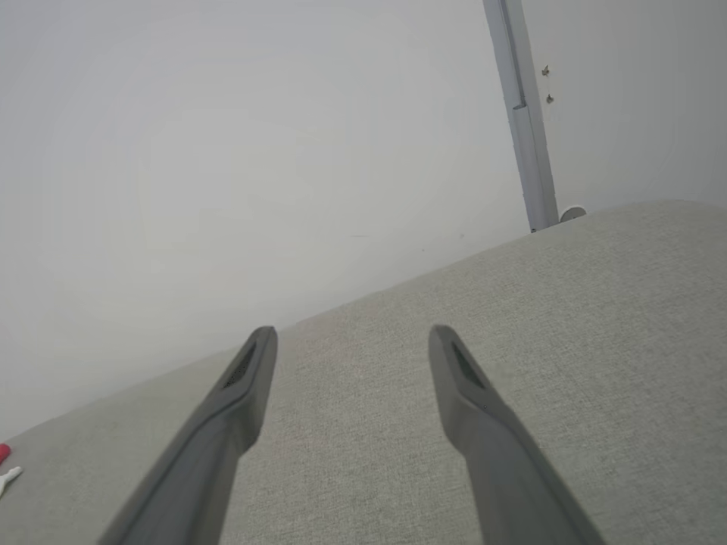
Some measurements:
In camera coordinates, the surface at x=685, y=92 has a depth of 586 mm.
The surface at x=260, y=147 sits 514 mm from the camera.
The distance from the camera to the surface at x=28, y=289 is 575 mm.
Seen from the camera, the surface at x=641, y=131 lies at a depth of 605 mm.
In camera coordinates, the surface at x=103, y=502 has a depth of 315 mm.
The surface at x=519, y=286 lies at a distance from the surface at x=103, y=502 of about 423 mm.
